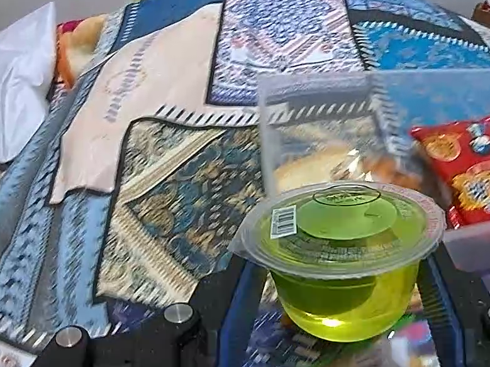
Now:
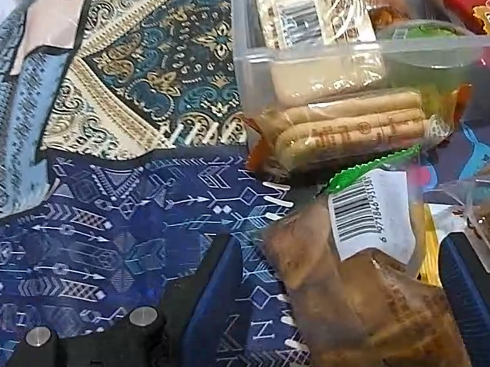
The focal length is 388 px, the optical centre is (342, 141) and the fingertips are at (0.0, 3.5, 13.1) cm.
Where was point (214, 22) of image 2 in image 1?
[242, 182]
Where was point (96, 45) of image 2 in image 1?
[135, 192]
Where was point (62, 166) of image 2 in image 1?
[120, 314]
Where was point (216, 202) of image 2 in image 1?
[256, 352]
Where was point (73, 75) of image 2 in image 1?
[118, 222]
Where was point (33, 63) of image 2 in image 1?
[76, 201]
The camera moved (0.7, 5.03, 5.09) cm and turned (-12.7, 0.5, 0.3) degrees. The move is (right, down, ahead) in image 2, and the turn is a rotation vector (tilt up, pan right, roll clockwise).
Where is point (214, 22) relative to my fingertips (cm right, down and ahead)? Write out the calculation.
Same point in image 1: (242, 182)
Lens distortion: too large to triangulate
Depth by eye: about 25.7 cm
Right of the camera: about -9.2 cm
Down from the camera: about -8.5 cm
Offset = (right, down, depth) - fingertips = (-9.2, -8.5, 25.7) - (0.0, 3.5, 13.1) = (-9.2, -12.0, 12.6) cm
Between the fingers? no
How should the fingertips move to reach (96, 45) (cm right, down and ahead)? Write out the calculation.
Same point in image 1: (135, 192)
Lens distortion: too large to triangulate
Depth by eye: about 24.2 cm
Right of the camera: about -18.5 cm
Down from the camera: about -7.2 cm
Offset = (right, down, depth) - fingertips = (-18.5, -7.2, 24.2) - (0.0, 3.5, 13.1) = (-18.5, -10.7, 11.1) cm
Between the fingers? no
